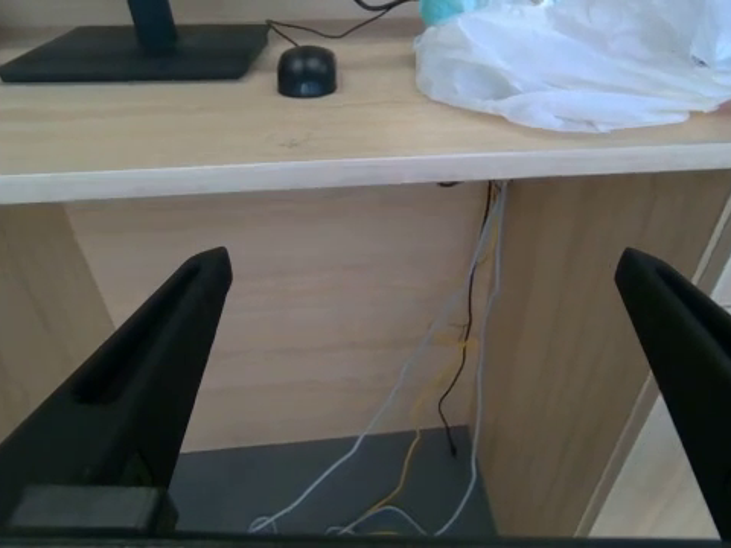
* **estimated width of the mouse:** 49 mm
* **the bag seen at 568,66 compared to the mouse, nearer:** The bag
